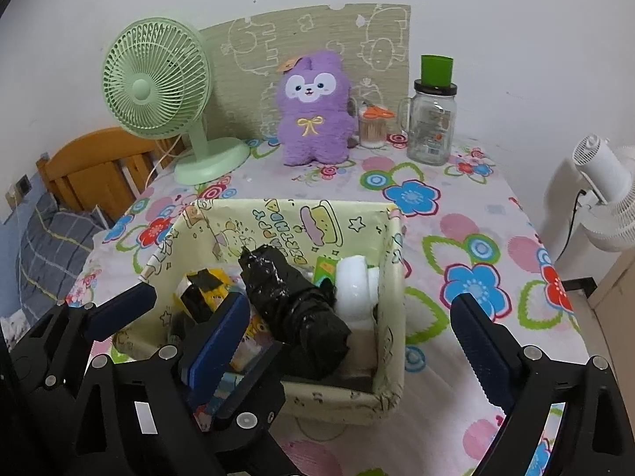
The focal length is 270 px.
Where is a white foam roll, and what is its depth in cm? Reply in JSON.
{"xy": [352, 306], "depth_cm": 18.6}
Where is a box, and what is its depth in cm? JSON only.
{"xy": [211, 232], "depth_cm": 24.8}
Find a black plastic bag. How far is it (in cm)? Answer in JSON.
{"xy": [296, 310], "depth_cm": 16.0}
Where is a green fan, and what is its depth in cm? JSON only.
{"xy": [157, 70], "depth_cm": 27.3}
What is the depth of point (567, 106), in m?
0.462
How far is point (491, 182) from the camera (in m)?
0.411
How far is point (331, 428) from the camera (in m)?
0.167
